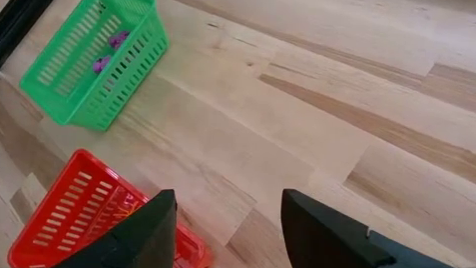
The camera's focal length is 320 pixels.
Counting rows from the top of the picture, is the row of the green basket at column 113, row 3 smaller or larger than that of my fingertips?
smaller
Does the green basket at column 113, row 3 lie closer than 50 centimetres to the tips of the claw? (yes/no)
yes
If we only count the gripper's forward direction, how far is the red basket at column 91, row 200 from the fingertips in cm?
about 17.0 centimetres
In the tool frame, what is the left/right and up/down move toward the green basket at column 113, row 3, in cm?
11.7 centimetres to the left; 8.0 centimetres up
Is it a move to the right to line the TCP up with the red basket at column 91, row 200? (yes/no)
no
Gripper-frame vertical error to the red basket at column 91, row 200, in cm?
9.8 centimetres down
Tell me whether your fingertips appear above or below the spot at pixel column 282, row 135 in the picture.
below
